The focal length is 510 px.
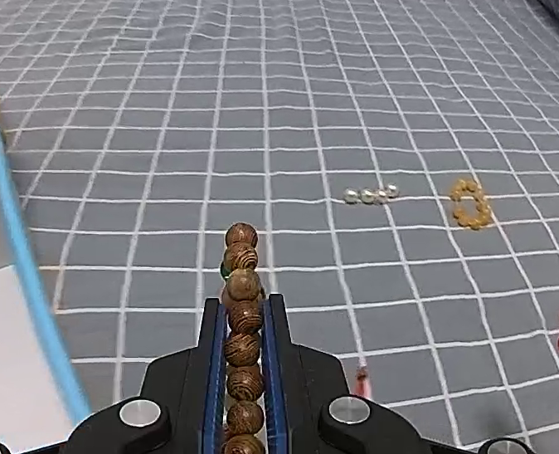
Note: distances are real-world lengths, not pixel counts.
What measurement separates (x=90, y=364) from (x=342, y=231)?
211 mm

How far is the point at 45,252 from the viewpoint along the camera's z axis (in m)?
0.35

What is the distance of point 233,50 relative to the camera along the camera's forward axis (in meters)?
0.62

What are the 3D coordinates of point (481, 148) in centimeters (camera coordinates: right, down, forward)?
(21.3, -7.9, 50.2)

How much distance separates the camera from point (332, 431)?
75mm

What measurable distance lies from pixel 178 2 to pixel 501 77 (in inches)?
19.54

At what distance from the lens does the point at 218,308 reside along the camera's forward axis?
117 millimetres

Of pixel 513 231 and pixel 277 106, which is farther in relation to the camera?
pixel 277 106

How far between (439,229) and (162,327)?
23.3 centimetres

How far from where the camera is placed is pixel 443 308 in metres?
0.35

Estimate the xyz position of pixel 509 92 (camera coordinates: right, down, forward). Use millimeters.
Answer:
(307, -172, 610)

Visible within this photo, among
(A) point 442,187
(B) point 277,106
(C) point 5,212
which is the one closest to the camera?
(C) point 5,212

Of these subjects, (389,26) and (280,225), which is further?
(389,26)

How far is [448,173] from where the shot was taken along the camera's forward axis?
1.521 feet

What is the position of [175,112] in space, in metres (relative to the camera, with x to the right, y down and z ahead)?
(-0.106, -0.117, 0.506)

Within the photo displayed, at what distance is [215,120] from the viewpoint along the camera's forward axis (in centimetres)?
50.0

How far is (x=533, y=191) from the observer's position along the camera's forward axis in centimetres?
45.2

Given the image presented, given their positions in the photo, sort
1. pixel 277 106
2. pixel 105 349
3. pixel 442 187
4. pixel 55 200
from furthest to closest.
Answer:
pixel 277 106
pixel 442 187
pixel 55 200
pixel 105 349

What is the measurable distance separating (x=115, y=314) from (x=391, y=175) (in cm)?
26.9

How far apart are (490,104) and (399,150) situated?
0.18m

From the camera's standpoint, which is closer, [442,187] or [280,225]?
[280,225]

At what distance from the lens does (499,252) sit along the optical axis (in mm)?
389

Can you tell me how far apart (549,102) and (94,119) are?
564mm
